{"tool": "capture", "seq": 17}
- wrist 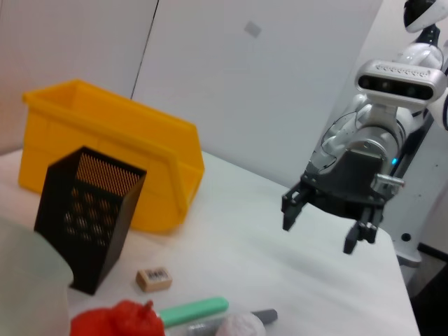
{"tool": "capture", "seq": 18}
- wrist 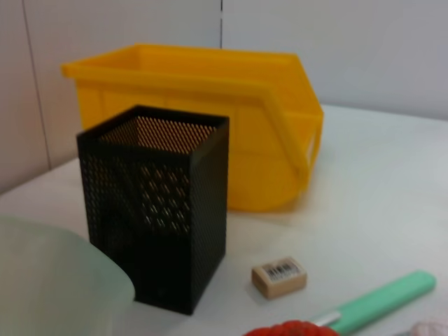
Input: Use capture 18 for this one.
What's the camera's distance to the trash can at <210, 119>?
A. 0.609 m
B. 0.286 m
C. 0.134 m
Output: B
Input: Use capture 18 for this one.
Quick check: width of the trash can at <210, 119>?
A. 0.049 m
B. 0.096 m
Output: B
